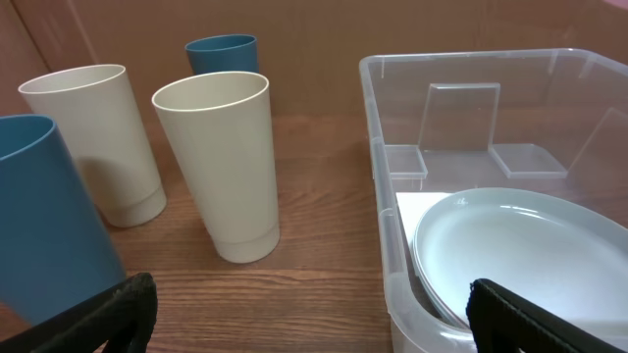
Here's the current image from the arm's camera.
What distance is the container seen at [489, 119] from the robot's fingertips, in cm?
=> Approximately 43.2 centimeters.
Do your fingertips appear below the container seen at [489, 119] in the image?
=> Yes.
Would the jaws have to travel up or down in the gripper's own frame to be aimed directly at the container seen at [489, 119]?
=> Down.
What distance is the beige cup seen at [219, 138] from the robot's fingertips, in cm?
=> Approximately 16.1 centimeters.
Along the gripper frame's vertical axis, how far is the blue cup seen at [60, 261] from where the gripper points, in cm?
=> 7.7 centimeters down.
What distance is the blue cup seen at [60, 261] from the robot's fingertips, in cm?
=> Approximately 21.7 centimeters.
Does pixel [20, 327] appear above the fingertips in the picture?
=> No.
